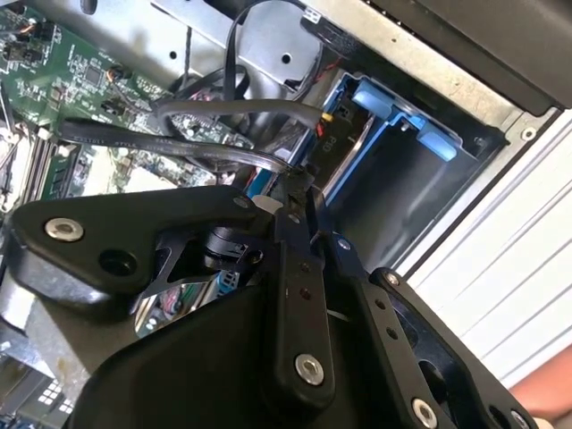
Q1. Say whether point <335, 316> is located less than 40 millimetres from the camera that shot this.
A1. No

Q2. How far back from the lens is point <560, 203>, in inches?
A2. Approx. 12.1 inches

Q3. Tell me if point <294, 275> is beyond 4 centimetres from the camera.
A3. Yes

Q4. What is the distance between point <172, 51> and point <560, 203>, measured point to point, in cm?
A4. Approx. 35.7 centimetres

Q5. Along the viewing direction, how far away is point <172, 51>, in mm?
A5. Approx. 285 millimetres

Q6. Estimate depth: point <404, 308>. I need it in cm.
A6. Approx. 10.4 centimetres

